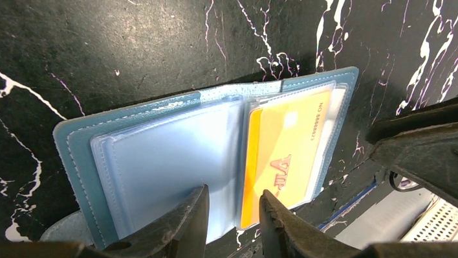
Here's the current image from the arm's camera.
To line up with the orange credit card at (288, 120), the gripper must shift right.
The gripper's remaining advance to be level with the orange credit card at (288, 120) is thirty-six millimetres.
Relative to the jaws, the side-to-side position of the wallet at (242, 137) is six millimetres right.
